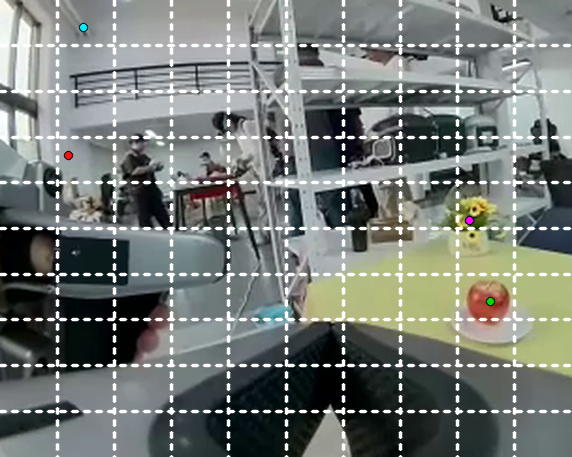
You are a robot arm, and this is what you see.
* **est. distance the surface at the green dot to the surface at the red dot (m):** 7.7
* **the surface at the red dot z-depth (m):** 5.7
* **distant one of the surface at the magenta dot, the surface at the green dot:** surface at the magenta dot
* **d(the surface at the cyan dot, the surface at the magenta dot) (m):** 8.3
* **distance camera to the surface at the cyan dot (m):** 5.1
